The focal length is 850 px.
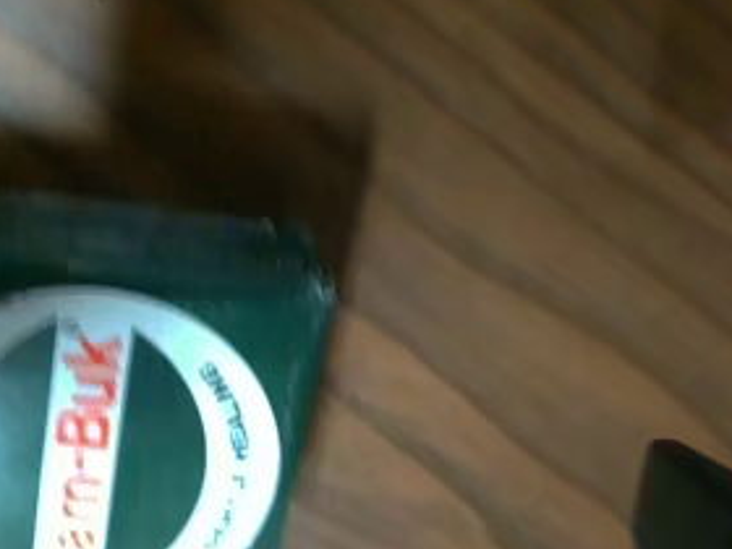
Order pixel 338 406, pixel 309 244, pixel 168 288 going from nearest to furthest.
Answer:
pixel 168 288
pixel 309 244
pixel 338 406

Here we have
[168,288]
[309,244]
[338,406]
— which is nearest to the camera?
[168,288]

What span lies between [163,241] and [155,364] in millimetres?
18

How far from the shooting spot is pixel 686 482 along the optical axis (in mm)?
88

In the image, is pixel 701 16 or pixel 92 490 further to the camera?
pixel 701 16

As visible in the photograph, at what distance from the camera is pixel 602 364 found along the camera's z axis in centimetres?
16.2

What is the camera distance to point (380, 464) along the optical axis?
160 mm

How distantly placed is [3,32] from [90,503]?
0.066 m

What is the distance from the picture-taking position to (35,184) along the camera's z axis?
0.122 metres

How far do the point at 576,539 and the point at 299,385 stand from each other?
0.090m

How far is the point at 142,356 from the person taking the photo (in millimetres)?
105

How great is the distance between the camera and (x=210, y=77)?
0.401ft

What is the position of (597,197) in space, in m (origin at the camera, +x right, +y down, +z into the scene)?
(0.037, -0.013, 0.147)

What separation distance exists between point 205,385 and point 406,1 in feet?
0.205

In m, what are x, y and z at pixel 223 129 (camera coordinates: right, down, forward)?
(-0.022, -0.022, 0.126)

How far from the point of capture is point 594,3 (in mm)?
132

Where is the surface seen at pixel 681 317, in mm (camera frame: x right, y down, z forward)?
(55, 7, 161)

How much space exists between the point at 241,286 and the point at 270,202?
0.094 feet

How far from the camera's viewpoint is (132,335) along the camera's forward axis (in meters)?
0.104

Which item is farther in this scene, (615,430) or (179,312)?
(615,430)

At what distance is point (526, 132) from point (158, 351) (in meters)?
0.069

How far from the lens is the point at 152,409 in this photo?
4.27 inches

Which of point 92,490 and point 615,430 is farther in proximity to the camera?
point 615,430
